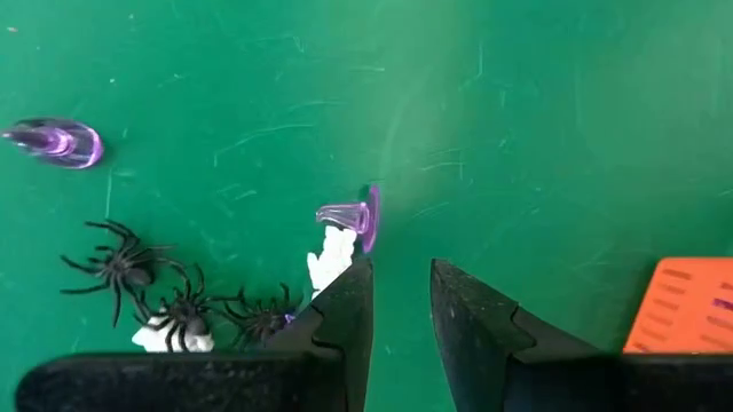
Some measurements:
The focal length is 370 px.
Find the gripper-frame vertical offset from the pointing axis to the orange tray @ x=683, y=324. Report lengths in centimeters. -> The gripper should go 3.8 centimeters down.
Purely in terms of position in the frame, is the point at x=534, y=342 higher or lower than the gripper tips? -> The point at x=534, y=342 is lower in the frame.
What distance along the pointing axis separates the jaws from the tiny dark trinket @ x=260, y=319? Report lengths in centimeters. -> About 1.3 centimeters along the axis.
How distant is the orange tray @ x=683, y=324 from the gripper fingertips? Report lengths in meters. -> I'd put it at 0.124 meters.
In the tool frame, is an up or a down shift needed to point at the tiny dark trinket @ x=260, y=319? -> Go down.
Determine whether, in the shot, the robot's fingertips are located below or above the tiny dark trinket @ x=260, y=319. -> In the shot, the robot's fingertips are above the tiny dark trinket @ x=260, y=319.
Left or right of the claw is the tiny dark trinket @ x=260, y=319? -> Pretty sure it's left.
